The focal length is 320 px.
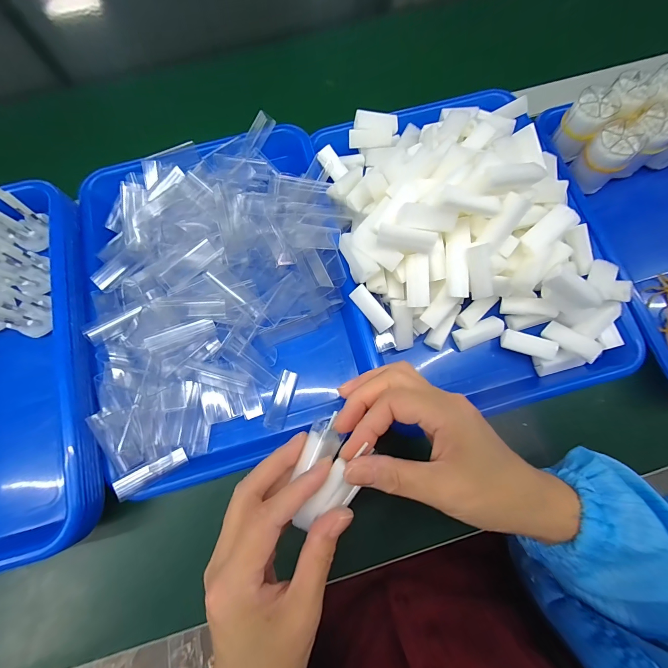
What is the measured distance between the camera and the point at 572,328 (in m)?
0.29

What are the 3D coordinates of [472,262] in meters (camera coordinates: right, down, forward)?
(0.113, -0.058, 0.263)

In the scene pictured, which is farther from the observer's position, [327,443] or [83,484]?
[83,484]

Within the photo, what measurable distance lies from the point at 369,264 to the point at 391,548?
0.27 m

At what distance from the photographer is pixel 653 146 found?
31.1 centimetres

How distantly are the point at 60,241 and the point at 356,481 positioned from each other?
341 mm

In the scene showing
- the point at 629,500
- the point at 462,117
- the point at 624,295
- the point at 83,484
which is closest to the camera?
the point at 629,500

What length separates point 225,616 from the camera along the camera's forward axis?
0.17 meters

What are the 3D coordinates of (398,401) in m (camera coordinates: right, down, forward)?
(0.041, 0.042, 0.203)

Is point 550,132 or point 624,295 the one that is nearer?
point 624,295

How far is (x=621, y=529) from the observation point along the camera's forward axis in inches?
7.37

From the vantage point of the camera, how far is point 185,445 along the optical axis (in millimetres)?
282

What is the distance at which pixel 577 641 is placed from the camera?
206 mm

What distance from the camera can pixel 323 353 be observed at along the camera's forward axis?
31.3 centimetres

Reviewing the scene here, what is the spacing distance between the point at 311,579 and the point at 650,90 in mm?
507

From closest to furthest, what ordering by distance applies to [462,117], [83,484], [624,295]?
[83,484] < [624,295] < [462,117]

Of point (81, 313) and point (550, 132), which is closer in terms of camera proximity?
point (81, 313)

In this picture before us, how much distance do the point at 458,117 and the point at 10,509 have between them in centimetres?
53.3

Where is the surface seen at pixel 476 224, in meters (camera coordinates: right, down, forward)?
(0.125, -0.097, 0.283)

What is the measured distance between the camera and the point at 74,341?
0.918 feet

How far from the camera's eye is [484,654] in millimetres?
208

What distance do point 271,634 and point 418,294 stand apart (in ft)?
0.80

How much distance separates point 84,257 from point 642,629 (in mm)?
522
